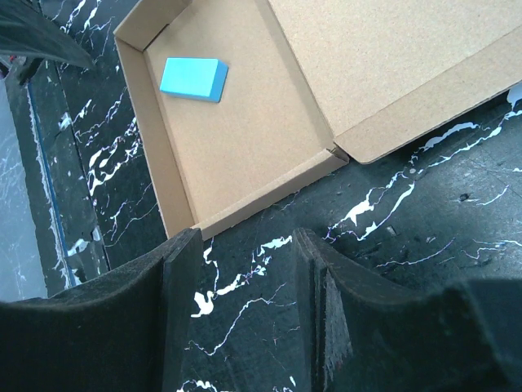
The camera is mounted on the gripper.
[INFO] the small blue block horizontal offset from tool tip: 4.6 cm to the left
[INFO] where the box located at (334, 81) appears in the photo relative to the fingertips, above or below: above
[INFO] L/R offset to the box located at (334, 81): 4.7 cm to the right
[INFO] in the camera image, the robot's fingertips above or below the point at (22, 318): above
